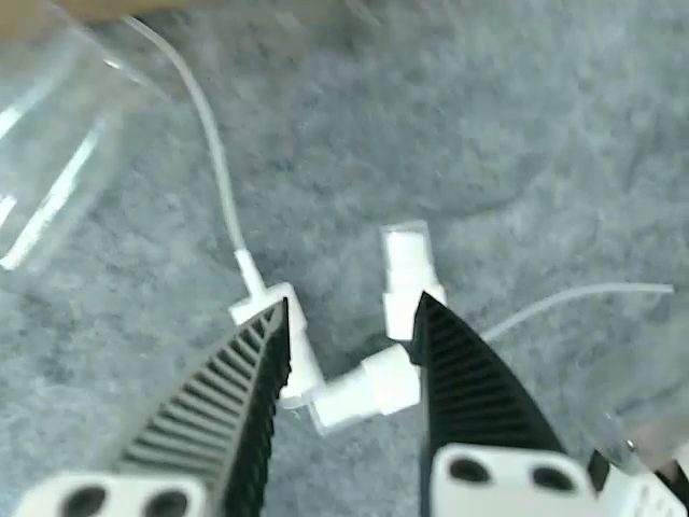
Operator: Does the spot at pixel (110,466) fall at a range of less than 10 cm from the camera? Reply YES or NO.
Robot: YES
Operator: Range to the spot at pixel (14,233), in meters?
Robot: Close to 0.205 m.
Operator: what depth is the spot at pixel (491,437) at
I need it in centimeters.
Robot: It's 8.4 cm away.
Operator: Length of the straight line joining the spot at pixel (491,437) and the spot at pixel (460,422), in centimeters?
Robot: Close to 0.6 cm.
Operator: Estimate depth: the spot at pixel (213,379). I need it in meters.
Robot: About 0.102 m from the camera.
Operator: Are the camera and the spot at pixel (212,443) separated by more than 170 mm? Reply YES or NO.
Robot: NO
